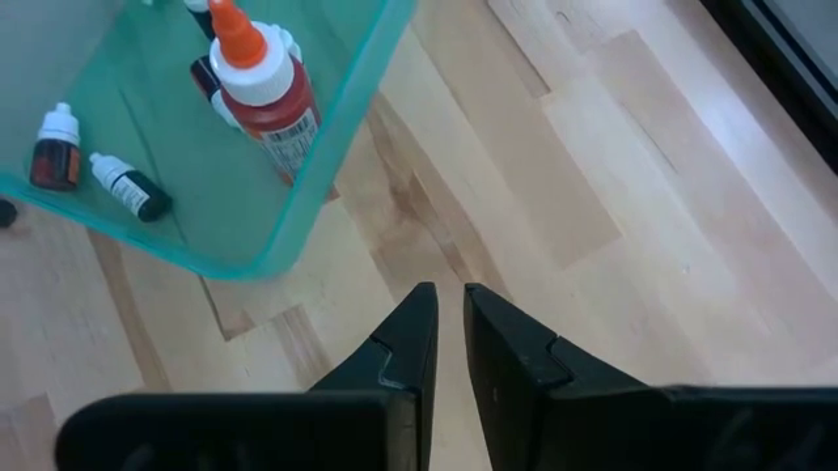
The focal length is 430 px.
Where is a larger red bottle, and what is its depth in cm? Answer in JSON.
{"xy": [266, 93], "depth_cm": 15.6}
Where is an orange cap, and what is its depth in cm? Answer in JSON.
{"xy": [240, 37], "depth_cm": 14.4}
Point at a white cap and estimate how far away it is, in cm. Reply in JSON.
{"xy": [59, 128], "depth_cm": 22.8}
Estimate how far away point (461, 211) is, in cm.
24.4
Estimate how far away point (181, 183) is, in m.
0.240
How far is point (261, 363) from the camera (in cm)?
22.0
